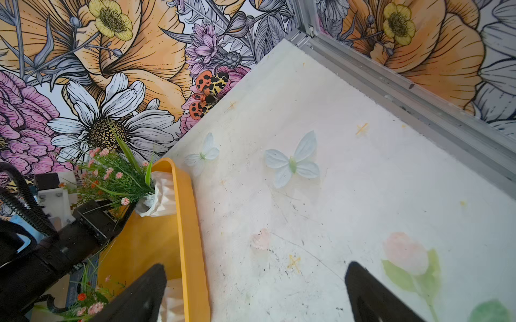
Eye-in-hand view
Would the potted gypsophila at 121,181 appear on the left or right if this photo were shown mirrored?
=> right
Rotating the image by a half turn, which half holds the potted gypsophila at 121,181, right or left?
=> right
